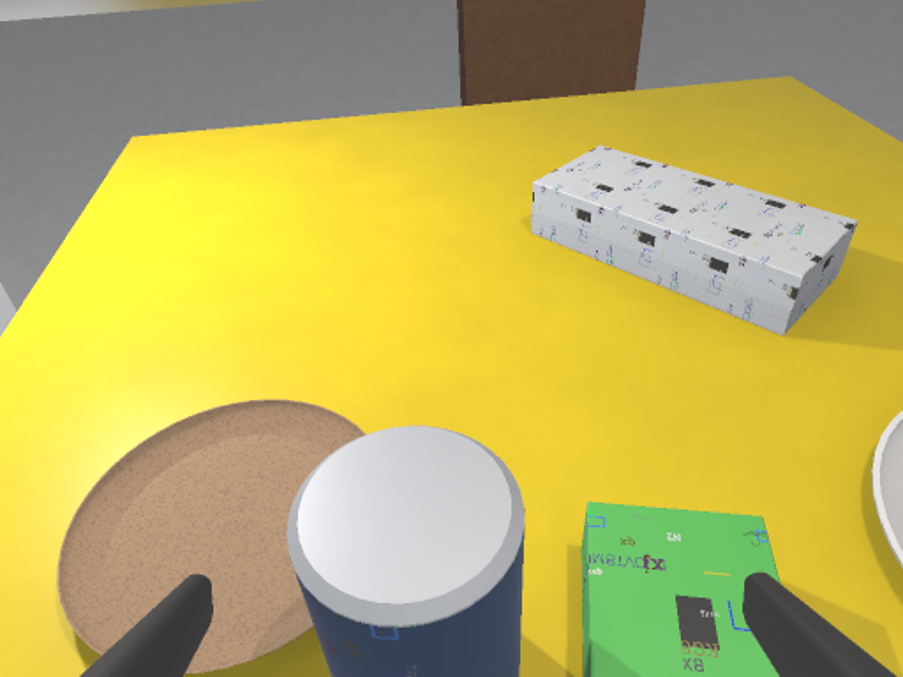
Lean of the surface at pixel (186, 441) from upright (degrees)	60 degrees
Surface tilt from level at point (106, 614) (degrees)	27 degrees
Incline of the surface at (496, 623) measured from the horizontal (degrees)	90 degrees
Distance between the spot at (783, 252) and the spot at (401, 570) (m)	0.346 m
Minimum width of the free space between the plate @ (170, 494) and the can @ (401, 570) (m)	0.006 m
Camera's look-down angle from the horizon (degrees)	39 degrees
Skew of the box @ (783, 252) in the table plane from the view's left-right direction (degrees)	44 degrees
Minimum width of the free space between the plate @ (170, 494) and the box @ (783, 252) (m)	0.243 m
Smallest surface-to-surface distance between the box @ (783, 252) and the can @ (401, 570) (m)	0.267 m
